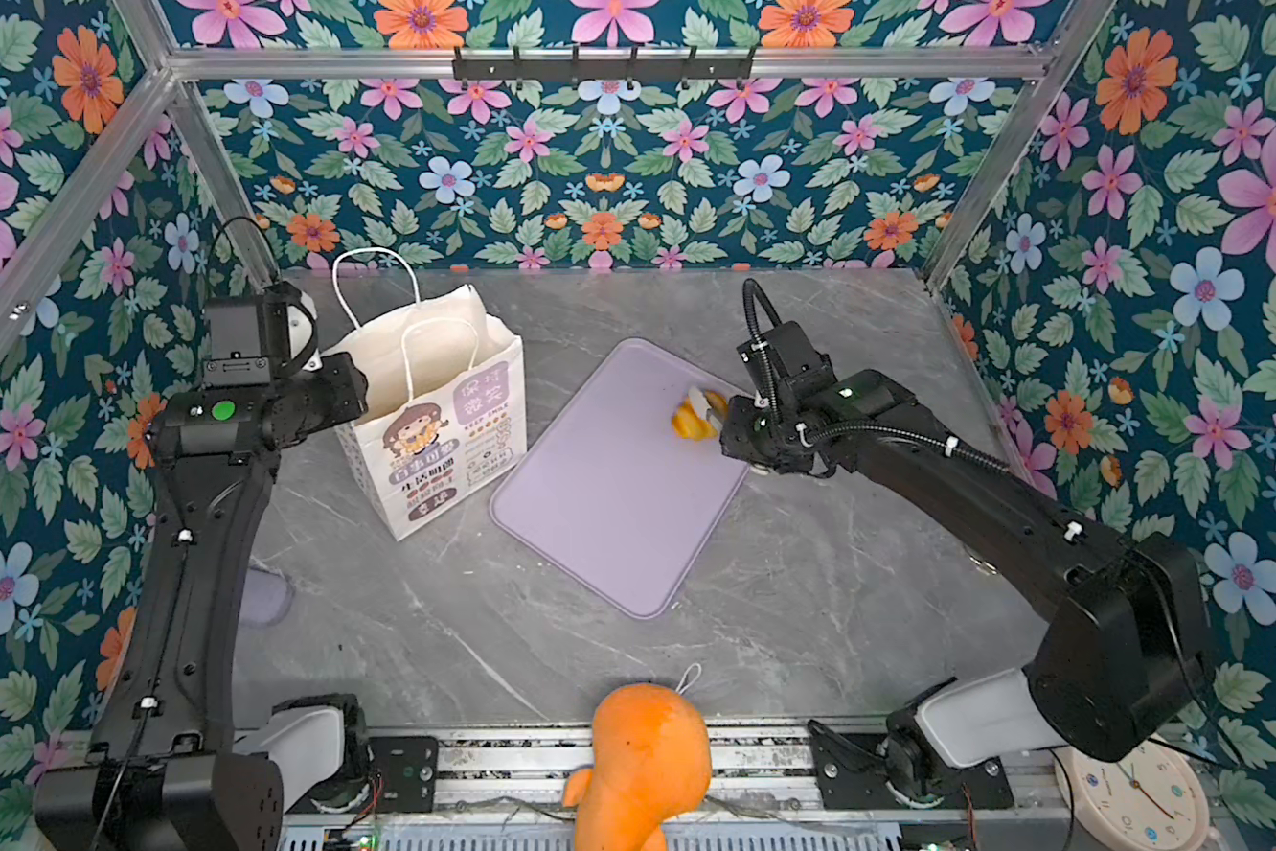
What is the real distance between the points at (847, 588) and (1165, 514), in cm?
36.4
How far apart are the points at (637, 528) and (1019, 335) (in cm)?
65.3
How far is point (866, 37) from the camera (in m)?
0.935
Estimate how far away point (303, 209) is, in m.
1.168
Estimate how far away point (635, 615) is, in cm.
85.8
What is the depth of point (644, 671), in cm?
82.9
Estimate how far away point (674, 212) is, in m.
1.169
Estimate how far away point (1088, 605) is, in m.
0.423
